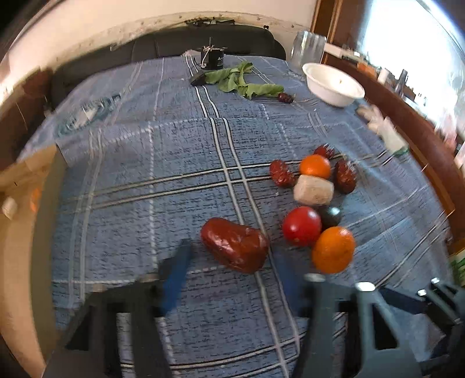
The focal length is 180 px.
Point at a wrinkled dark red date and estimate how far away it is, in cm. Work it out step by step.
Location: (281, 175)
Opposite edges: (272, 161), (290, 186)
Apparent size = sqrt((290 - 272)**2 + (186 - 161)**2) = 31 px
True size ~ 2.9 cm
Distance from the camera = focal length * true size / apparent size = 180 * 2.9 / 31 = 16.8 cm
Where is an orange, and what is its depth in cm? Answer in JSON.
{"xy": [333, 249], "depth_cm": 10.5}
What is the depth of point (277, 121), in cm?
22.4
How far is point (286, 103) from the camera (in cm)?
26.7
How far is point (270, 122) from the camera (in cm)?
20.6
